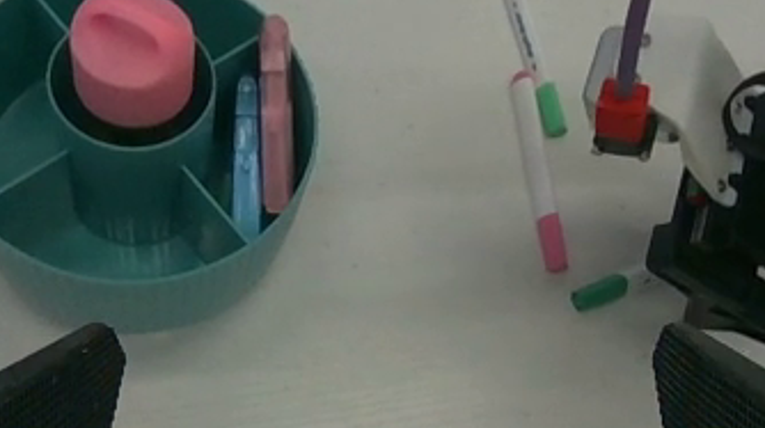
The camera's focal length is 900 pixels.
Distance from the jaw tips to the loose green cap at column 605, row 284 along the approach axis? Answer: Along the tool axis, the loose green cap at column 605, row 284 sits beyond the tool tip by 216 millimetres.
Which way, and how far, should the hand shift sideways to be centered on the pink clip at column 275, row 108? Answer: The left/right gap between the gripper fingers and the pink clip at column 275, row 108 measures 53 millimetres left.
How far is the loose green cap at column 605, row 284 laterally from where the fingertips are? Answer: Lining my fingers up with the loose green cap at column 605, row 284 takes a sideways move of 105 millimetres right.
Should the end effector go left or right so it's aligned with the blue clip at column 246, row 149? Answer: The blue clip at column 246, row 149 is positioned to the gripper's left.
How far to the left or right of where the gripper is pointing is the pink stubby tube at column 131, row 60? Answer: Measured sideways from the fingers, the position of the pink stubby tube at column 131, row 60 is 90 millimetres left.
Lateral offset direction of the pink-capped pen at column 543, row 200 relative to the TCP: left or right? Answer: Horizontally, the pink-capped pen at column 543, row 200 is offset from the gripper to the right.
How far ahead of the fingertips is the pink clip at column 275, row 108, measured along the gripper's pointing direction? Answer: The axial distance from the jaws to the pink clip at column 275, row 108 is 207 millimetres.
